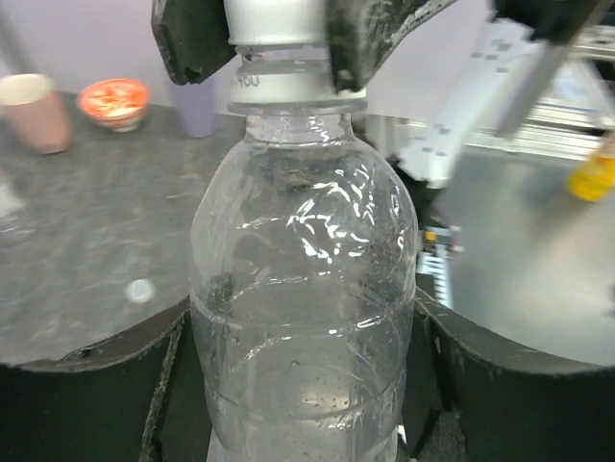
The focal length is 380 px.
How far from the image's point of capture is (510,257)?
61.1cm

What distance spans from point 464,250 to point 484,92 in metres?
0.275

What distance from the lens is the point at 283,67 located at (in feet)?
0.251

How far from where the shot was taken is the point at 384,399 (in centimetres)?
9.4

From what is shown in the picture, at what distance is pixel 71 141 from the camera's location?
2.229 feet

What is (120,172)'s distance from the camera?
0.648 metres

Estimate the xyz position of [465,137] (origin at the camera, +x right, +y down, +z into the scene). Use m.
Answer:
(0.183, -0.114, 0.451)

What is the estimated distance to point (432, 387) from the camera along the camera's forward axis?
0.091 m

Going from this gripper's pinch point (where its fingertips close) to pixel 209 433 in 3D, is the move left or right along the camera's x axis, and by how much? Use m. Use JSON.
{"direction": "left", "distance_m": 0.029}

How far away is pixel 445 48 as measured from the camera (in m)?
0.671

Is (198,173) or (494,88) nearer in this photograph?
(494,88)

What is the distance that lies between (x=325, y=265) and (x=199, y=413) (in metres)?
0.061

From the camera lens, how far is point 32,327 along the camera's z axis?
1.580 feet

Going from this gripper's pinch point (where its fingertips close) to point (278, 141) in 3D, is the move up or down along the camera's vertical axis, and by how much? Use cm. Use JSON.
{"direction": "up", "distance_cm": 3.9}

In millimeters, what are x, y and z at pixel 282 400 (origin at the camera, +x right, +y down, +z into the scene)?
(-7, 38, 85)

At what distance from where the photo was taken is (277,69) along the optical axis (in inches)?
3.02

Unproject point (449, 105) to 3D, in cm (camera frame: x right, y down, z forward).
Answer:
(16.0, -14.9, 44.2)

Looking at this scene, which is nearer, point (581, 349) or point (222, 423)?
point (222, 423)

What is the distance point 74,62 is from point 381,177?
0.900 metres

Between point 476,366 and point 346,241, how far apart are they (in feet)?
0.113

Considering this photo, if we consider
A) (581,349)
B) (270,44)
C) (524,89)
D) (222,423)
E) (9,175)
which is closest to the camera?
(270,44)

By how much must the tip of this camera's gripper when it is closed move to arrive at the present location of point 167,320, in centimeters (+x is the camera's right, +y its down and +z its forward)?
(-3.5, 0.4, -5.4)

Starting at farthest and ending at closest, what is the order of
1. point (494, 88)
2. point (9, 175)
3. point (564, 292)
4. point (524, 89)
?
point (524, 89), point (9, 175), point (564, 292), point (494, 88)

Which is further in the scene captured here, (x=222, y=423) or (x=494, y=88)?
(x=494, y=88)

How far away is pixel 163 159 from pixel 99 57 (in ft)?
0.921

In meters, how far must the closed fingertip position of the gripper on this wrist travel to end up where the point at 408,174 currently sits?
0.372

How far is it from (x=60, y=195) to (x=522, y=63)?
2.231 ft
